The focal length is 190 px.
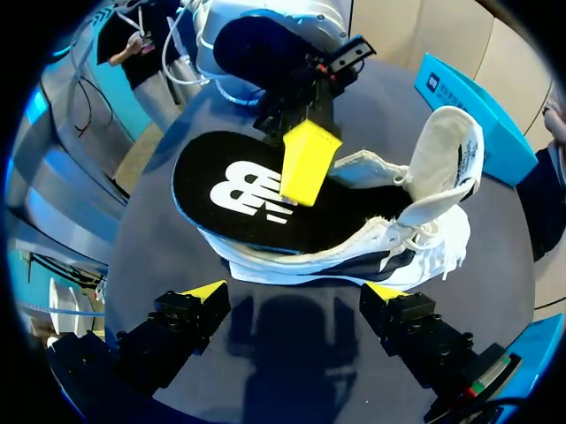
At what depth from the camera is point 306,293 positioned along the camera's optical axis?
0.588 ft

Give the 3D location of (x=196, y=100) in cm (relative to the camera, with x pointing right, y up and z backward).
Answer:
(-24.6, 29.3, -34.8)

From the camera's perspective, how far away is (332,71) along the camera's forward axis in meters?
0.098

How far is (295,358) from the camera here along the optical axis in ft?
0.491

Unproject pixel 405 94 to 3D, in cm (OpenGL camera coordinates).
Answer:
(30.8, 34.6, -36.8)

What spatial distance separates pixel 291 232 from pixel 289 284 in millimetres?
102

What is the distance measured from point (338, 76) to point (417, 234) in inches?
4.87

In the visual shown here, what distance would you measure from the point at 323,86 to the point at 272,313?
0.665 feet

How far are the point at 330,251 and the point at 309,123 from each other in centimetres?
7.1

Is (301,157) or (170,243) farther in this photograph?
(170,243)

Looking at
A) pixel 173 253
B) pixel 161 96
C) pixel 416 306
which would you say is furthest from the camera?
pixel 161 96

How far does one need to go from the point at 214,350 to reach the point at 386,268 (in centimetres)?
19.2

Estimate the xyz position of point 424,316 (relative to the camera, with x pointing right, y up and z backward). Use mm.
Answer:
(60, -46, -62)

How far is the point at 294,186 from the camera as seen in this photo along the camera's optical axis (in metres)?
0.098

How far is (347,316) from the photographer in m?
0.168

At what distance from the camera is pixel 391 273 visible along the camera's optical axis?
0.463 feet

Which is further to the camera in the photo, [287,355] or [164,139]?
[164,139]

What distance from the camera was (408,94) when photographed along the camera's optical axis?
37.0cm

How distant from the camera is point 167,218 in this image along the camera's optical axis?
0.216 m

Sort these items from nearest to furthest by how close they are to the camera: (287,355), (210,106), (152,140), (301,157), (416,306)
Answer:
(416,306) < (301,157) < (287,355) < (210,106) < (152,140)

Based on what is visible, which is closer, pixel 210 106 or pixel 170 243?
pixel 170 243

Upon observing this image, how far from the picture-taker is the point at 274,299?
0.177 m

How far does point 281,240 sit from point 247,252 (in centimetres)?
3.1
